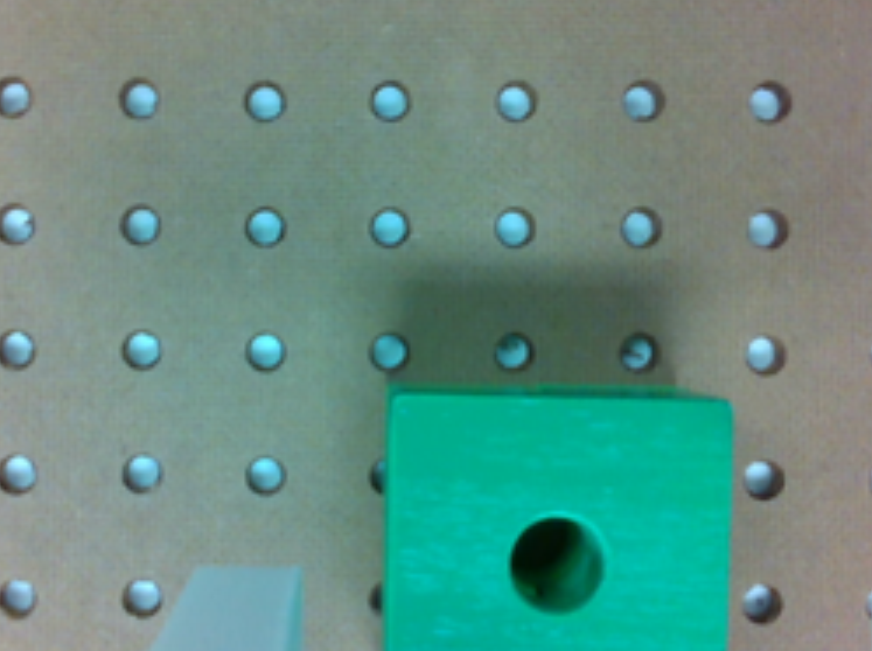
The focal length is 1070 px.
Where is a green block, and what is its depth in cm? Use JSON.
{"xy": [558, 519], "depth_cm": 19.9}
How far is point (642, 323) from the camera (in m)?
0.212
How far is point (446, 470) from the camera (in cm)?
18.1
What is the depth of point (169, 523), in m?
0.211
